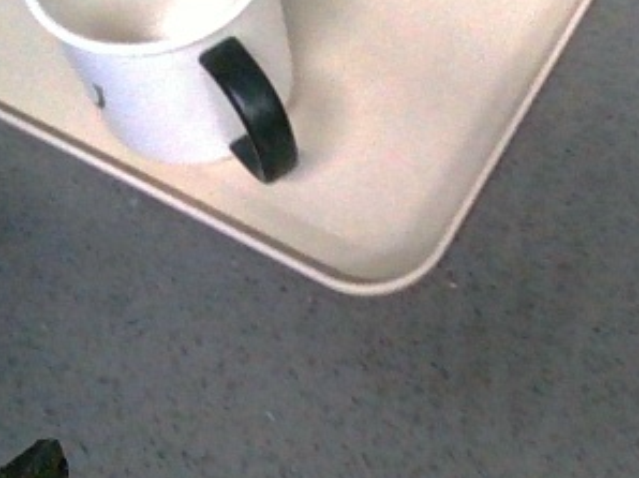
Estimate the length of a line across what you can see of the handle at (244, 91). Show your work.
True span: about 5.5 cm
Edge pixels: (225, 38), (276, 179)
Span in pixels = sqrt((276 - 225)^2 + (179 - 38)^2) = 150 px
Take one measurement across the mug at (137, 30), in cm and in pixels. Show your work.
True span: about 8.1 cm
Edge pixels: (59, 41), (282, 12)
Span in pixels = sqrt((282 - 59)^2 + (41 - 12)^2) = 225 px
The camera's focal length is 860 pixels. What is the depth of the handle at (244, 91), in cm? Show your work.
Depth = focal length * true span / span in pixels = 860 * 5.5 / 150 = 31.5 cm
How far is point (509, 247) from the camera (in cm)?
34.2
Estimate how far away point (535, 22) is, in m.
0.388
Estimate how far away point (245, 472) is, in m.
0.315
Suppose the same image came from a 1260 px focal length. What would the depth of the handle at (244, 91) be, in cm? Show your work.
Depth = focal length * true span / span in pixels = 1260 * 5.5 / 150 = 46.2 cm
